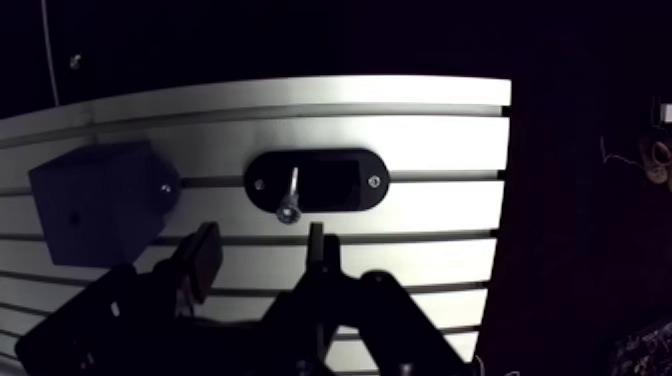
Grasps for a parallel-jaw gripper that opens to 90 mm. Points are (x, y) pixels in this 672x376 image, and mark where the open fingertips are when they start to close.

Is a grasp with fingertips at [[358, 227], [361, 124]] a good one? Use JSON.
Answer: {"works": true}

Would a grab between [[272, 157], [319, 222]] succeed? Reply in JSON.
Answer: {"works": true}

